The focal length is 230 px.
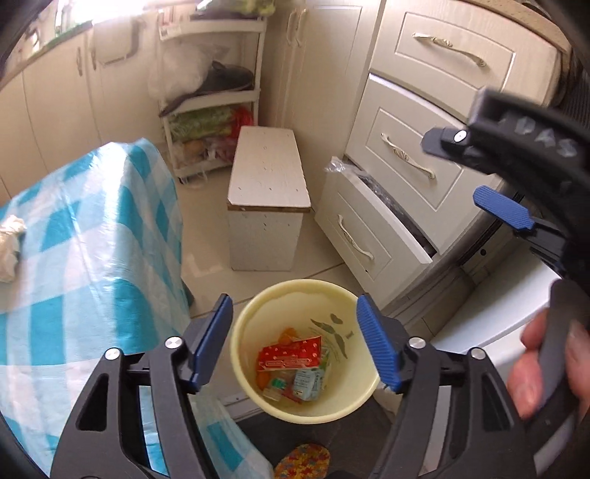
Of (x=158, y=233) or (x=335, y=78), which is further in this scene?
(x=335, y=78)

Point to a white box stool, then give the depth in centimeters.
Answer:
[267, 177], 49.3 centimeters

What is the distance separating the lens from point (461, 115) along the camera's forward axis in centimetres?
23.6

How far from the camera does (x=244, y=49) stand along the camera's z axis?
68.9 centimetres

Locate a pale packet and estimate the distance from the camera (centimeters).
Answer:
[308, 383], 39.4 centimeters

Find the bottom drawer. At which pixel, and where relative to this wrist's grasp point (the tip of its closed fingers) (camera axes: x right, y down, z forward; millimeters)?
(369, 236), offset (164, -42, 343)

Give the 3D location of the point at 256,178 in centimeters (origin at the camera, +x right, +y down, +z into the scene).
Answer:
(-8.2, -13.4, 48.4)

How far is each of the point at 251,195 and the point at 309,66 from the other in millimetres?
427

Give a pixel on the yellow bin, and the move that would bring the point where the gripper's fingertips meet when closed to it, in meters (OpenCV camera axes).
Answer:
[254, 313], offset (-0.057, 0.076, 0.193)

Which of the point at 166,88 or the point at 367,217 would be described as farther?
the point at 166,88

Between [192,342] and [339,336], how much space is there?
39.1cm

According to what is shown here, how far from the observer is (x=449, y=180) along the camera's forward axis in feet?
0.986

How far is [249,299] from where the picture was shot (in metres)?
0.581

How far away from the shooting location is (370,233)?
0.469 meters

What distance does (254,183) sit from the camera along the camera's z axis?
471 millimetres

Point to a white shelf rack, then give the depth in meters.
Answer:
(216, 100), 0.639 meters

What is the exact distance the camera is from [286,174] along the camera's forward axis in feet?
1.673

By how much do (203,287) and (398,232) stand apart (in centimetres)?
50.1

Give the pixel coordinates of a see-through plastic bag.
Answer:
[334, 166]

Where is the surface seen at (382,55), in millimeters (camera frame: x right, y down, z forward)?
(171, -355, 306)

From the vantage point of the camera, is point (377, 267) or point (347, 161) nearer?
point (377, 267)

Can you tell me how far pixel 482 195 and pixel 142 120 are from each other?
1.094 metres

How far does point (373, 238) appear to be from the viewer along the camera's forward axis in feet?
1.520
